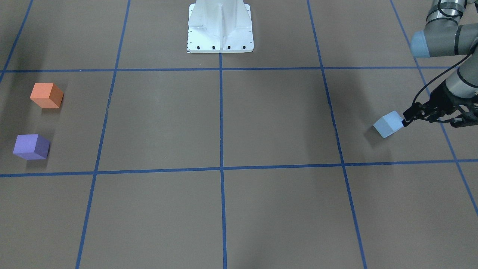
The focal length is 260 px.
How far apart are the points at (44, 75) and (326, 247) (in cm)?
113.5
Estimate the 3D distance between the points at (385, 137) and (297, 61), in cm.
43.3
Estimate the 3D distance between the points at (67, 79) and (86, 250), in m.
0.61
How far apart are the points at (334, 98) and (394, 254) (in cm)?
54.1
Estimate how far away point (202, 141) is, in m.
0.87
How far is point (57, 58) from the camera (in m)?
0.98
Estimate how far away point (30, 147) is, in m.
0.77
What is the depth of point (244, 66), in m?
1.01
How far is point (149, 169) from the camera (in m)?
0.82
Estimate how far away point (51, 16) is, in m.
1.07
